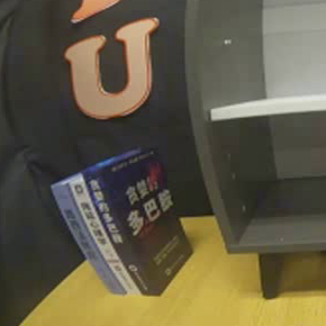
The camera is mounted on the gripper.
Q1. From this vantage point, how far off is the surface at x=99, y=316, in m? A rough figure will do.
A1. Roughly 0.61 m.

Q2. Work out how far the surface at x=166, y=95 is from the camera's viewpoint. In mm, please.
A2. Roughly 993 mm.

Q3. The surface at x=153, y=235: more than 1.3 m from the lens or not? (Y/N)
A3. N.

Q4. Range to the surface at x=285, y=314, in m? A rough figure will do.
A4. Roughly 0.46 m.

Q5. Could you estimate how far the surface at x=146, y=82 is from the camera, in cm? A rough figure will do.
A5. Roughly 101 cm.

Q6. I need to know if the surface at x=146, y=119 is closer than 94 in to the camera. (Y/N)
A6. Y.

